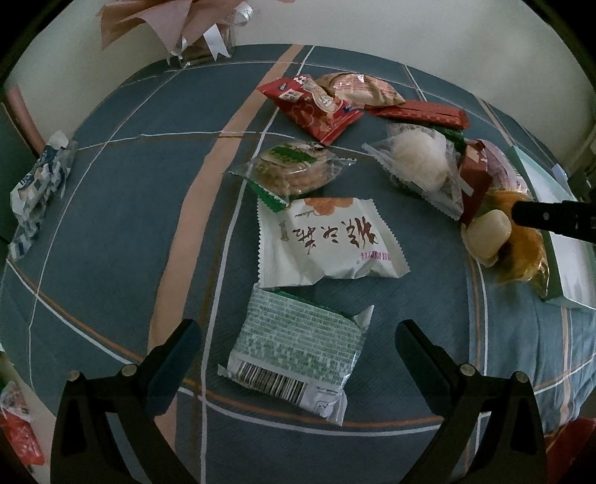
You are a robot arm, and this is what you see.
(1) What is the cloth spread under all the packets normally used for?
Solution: Covering a table
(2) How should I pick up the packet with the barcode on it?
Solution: Grip it gently, without crushing it
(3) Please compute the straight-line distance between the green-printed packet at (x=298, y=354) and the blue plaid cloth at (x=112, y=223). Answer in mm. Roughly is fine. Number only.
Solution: 189
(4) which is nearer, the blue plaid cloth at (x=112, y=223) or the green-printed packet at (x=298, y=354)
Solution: green-printed packet
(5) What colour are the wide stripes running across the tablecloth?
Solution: The wide stripes are a tan, brownish colour.
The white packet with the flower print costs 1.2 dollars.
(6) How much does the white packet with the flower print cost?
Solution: 1.2 dollars
